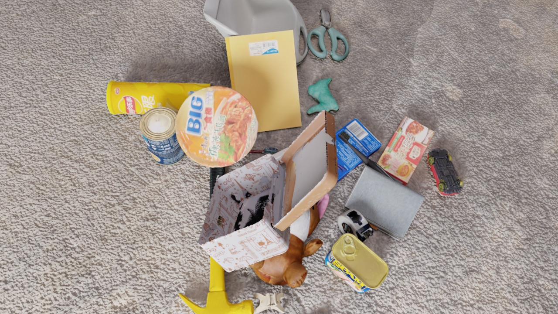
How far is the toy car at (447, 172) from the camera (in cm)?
85.4
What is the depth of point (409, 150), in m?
0.861
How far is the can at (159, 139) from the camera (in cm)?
79.4
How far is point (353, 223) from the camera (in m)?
0.751
